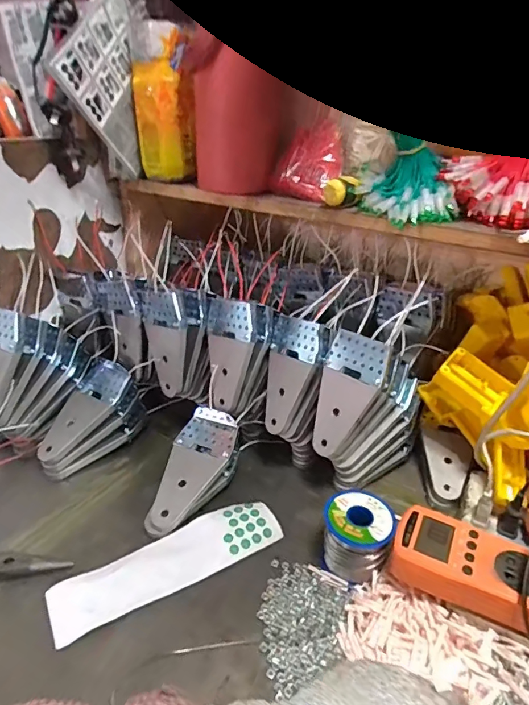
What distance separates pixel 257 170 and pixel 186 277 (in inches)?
9.52

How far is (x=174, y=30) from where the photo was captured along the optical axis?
1.657 ft

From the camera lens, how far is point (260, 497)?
524 mm

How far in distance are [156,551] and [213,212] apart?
50.0 centimetres

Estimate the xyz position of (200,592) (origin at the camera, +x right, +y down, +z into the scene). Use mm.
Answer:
(-59, 222, 416)

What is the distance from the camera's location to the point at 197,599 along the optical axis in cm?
41.1

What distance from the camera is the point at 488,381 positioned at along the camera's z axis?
1.606 feet

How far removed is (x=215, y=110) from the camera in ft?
1.623

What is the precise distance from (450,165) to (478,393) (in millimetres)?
234

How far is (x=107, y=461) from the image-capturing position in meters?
0.562

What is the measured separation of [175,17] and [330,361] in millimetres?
477

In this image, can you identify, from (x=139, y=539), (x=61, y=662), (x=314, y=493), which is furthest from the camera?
(x=314, y=493)

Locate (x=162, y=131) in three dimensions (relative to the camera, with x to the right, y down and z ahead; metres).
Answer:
(-0.122, -0.267, 0.543)

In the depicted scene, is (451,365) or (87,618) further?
(451,365)

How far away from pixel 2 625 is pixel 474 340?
55.6 cm

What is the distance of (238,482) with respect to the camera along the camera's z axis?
0.541 m

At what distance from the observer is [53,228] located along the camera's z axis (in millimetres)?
572

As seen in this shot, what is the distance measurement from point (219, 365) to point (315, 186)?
0.230m

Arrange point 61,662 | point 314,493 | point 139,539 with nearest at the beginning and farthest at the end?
point 61,662 → point 139,539 → point 314,493

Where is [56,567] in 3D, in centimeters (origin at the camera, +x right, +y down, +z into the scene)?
(-19.7, 20.4, 42.7)

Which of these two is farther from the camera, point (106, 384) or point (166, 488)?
point (106, 384)

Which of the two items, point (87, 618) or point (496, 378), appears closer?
point (87, 618)

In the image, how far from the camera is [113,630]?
1.253 feet
